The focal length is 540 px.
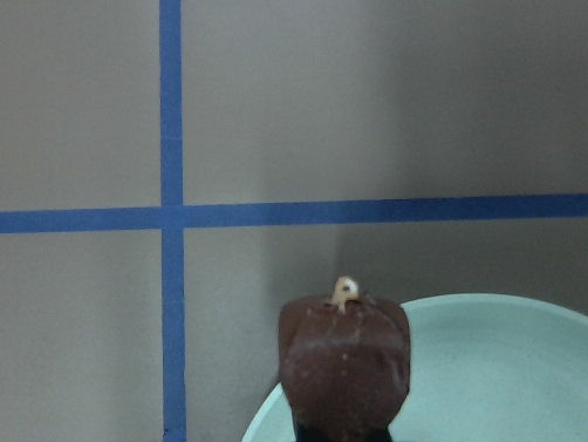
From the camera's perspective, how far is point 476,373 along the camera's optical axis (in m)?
0.224

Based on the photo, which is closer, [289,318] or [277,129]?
[289,318]

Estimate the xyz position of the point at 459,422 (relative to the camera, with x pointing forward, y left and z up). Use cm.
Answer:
(22.4, -6.9, -8.4)

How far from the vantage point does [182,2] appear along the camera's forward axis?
24.4 centimetres

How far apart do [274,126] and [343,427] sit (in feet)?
0.476

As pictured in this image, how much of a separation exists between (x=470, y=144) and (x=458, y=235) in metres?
0.039

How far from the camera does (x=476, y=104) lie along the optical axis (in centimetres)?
23.4

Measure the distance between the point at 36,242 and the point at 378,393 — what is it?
0.180 meters

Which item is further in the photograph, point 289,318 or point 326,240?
point 326,240

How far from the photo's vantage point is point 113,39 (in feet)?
0.803

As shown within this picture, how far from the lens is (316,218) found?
0.236 m

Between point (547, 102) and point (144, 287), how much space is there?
0.192 meters

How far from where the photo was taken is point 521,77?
0.233 meters

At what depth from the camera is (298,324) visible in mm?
141

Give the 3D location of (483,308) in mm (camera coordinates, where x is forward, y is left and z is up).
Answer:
(209, -73, -34)

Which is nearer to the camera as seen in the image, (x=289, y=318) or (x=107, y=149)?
(x=289, y=318)

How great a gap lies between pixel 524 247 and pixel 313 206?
0.091m

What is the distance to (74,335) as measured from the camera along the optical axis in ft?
0.789

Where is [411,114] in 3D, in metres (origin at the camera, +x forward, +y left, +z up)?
(0.235, -0.051, 0.046)

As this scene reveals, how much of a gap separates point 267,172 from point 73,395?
131 millimetres

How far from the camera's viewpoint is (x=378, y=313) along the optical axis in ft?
0.462
